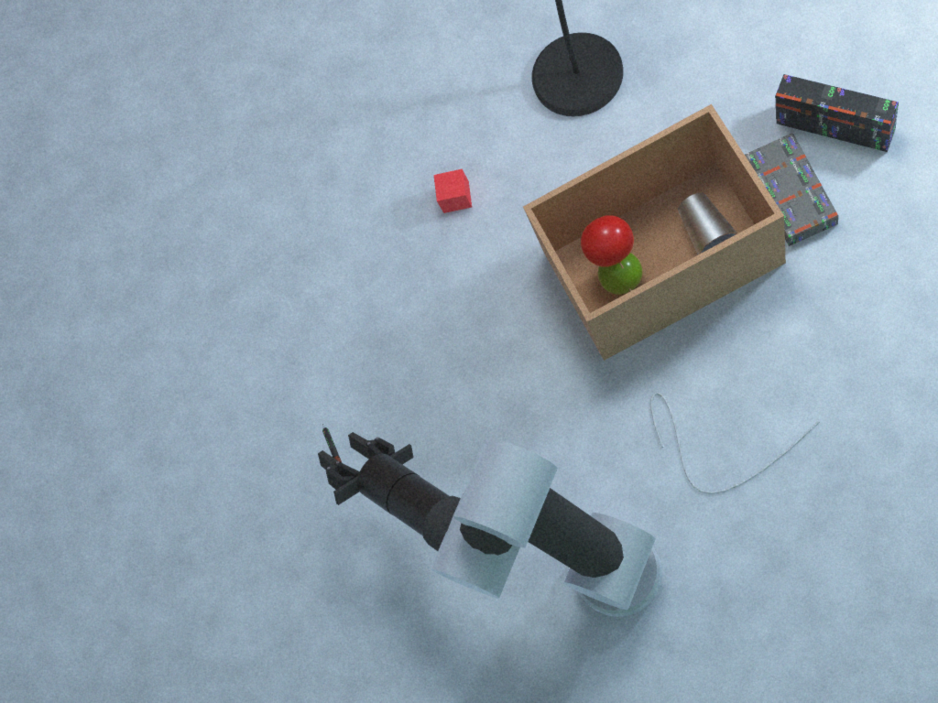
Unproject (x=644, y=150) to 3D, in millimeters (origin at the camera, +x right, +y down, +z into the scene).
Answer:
(247, -283, 1966)

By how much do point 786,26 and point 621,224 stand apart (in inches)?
18.18

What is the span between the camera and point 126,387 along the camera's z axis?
7.264ft

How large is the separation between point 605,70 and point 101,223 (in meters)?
0.867

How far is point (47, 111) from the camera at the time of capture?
2.423 m

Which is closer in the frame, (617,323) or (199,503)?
(617,323)

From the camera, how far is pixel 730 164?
1998 millimetres

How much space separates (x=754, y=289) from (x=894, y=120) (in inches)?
12.30

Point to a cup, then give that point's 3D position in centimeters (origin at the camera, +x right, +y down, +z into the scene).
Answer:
[704, 222], at (34.0, -18.6, 201.3)

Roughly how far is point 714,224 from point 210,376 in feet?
2.660

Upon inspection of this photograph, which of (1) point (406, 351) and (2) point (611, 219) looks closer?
(2) point (611, 219)

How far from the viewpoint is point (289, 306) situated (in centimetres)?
219.5

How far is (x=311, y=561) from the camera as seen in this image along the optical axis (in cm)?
205.2

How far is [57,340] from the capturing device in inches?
89.41

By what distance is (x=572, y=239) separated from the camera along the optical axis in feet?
6.920

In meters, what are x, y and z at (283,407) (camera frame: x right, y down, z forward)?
(-0.285, 0.086, 2.142)

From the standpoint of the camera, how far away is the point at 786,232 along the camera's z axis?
6.609 ft
